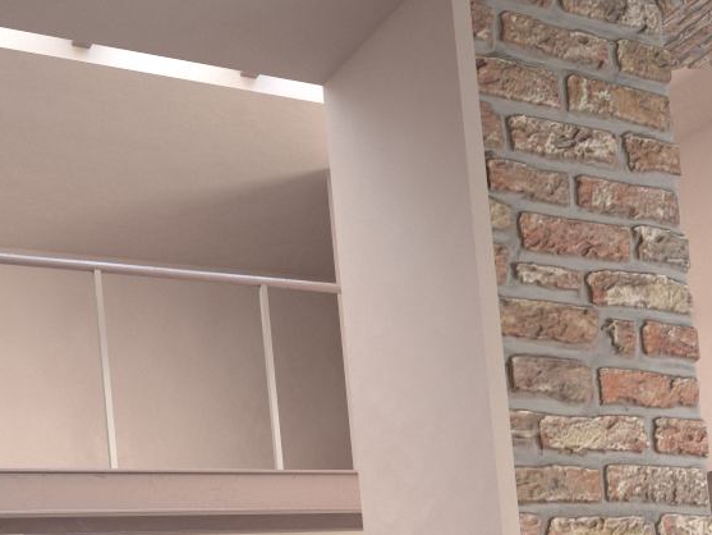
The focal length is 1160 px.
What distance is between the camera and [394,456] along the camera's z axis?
196cm

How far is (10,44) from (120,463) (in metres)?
3.03

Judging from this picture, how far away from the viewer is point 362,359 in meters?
2.08

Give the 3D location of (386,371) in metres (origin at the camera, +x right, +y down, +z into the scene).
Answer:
(0.05, 0.17, 2.01)

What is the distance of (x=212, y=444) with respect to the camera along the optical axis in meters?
8.39

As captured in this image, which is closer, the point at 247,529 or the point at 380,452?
the point at 380,452

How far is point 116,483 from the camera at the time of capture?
5.28m

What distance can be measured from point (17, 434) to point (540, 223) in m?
6.39

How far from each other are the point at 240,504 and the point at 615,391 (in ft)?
12.8

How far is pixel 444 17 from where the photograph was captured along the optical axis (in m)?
1.97

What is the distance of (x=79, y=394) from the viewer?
801 cm

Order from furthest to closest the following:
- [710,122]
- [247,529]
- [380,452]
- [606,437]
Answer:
[710,122], [247,529], [380,452], [606,437]

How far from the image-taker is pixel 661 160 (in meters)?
2.10

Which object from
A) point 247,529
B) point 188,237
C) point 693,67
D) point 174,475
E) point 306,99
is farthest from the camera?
point 188,237

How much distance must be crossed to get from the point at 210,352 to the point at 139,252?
84 centimetres

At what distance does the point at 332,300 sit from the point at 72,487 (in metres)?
4.38

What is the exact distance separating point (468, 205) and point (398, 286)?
208 mm

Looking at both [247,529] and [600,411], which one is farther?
[247,529]

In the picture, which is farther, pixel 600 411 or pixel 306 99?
pixel 306 99

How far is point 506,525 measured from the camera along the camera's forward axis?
5.58 feet

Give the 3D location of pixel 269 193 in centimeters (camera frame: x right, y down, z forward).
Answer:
(-55, -44, 783)

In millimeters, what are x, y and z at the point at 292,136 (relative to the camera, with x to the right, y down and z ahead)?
(-369, -701, 7144)

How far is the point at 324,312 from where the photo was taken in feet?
30.4
